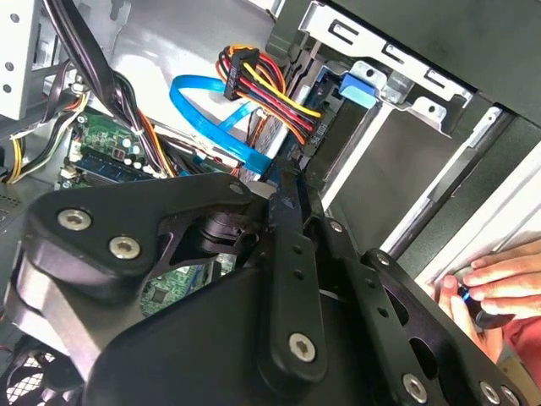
Q1. What's the camera's distance to the case at (474, 51)? (Unit: cm)
A1. I'd say 13.3 cm.

Q2. What's the depth to pixel (389, 152)? (Unit: cm)
A2. 26.1 cm from the camera.

Q3. Tell me whether pixel (497, 139) is closer to the camera than pixel (116, 237).
A3. No.

Q4. How far does pixel (101, 288) lie from the point of view of this shot? (Unit: cm)
A4. 6.4 cm, roughly.

Q5. How far back from the lens is pixel (271, 236)? (Unit: cm)
A5. It's 9.4 cm away.

Q6. How far do you reckon the case at (474, 51) is from pixel (116, 237)? (Unit: cm)
A6. Approximately 14.7 cm.

Q7. Need the closer of pixel (408, 91) and pixel (237, 300) to the camera.
A7. Pixel (237, 300) is nearer.

